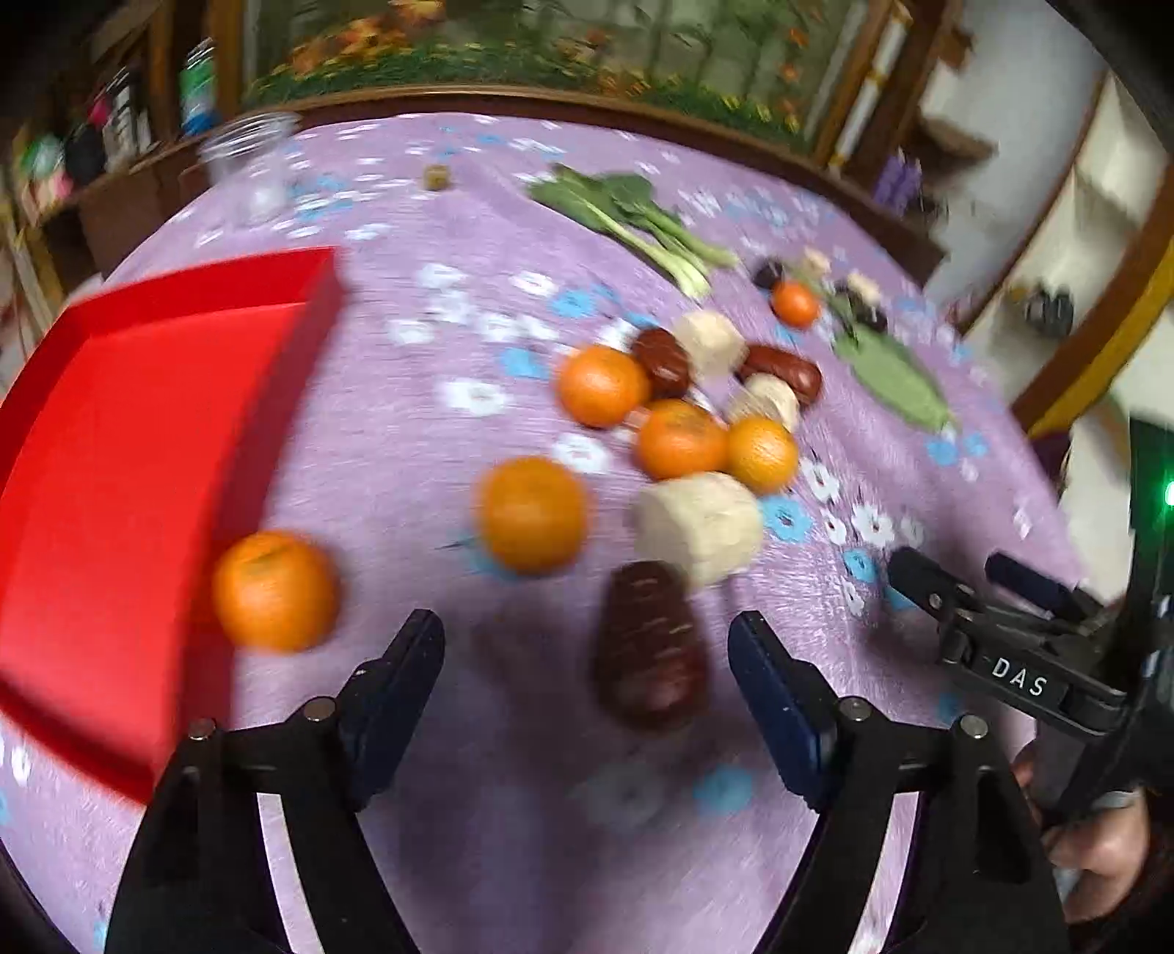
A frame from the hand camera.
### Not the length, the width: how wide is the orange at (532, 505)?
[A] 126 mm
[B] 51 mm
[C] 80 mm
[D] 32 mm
D

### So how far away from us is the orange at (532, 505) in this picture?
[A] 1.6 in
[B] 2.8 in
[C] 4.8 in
C

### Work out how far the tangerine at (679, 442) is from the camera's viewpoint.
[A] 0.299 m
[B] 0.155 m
B

